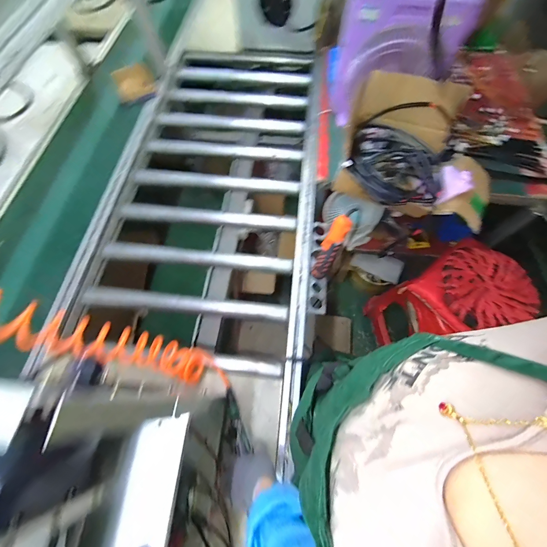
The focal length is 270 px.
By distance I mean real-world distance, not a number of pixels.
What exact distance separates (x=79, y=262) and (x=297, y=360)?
0.658 metres

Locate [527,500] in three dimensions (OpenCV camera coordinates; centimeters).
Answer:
(14.0, 12.5, 14.6)

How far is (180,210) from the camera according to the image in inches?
33.37

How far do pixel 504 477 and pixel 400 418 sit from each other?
0.234 feet

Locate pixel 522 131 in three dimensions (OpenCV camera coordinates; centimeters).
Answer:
(84.3, -48.1, 89.9)

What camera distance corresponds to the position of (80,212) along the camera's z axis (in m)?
0.949

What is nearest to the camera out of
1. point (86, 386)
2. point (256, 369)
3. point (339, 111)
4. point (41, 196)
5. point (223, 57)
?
point (86, 386)

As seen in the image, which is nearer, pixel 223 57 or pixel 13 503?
pixel 13 503

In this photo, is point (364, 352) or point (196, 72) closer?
point (196, 72)

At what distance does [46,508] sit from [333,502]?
274 mm

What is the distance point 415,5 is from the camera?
0.628 metres

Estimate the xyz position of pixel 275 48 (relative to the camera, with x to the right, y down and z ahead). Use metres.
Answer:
(0.007, -0.957, 1.130)

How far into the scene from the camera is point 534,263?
1067 mm

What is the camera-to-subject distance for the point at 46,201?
862mm

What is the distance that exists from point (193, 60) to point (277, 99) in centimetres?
46.5

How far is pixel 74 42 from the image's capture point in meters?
1.081

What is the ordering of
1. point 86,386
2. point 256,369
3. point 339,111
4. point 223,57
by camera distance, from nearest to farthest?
1. point 86,386
2. point 256,369
3. point 339,111
4. point 223,57

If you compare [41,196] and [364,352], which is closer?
[41,196]

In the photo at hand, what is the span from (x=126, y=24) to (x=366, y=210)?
3.859 feet

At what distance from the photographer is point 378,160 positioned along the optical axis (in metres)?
0.775

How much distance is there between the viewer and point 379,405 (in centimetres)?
24.3

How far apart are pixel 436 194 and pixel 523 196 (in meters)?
0.336

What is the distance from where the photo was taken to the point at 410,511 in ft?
0.574
